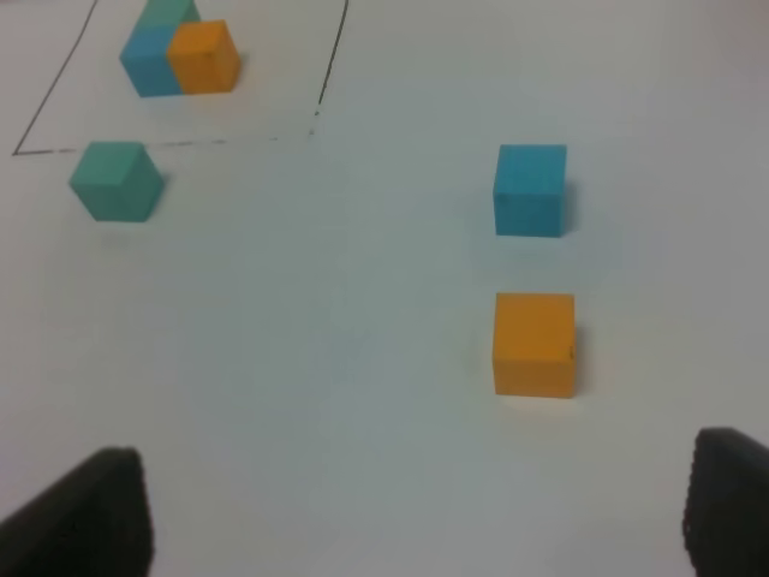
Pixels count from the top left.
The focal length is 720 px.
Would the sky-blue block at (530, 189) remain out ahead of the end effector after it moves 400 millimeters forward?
No.

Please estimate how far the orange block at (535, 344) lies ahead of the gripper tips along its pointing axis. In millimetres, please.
Approx. 217 millimeters.

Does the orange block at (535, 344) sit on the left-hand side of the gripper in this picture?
No.

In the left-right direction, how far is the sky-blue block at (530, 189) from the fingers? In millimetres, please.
80 millimeters to the right.

